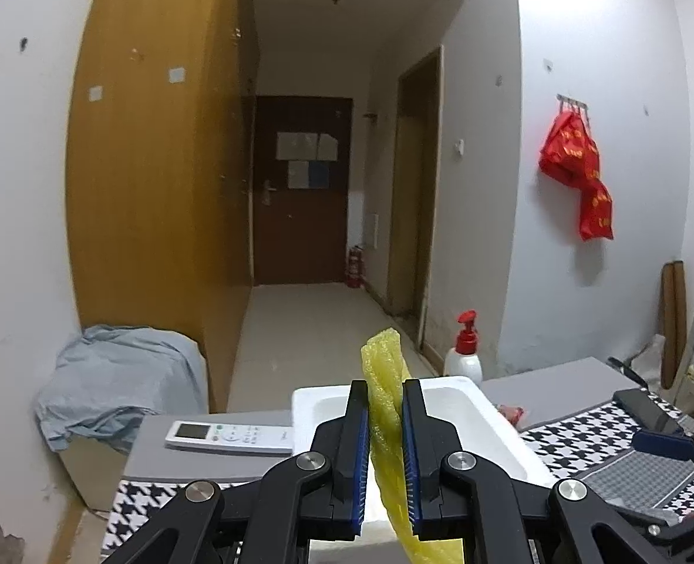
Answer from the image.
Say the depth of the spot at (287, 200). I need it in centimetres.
377.8 cm

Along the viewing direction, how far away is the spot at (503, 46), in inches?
51.1 in

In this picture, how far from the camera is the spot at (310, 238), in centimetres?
393.2 cm

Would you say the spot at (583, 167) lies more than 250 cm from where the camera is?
no

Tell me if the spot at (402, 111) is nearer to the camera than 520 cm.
yes

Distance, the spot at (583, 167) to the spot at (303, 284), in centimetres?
320.5 cm

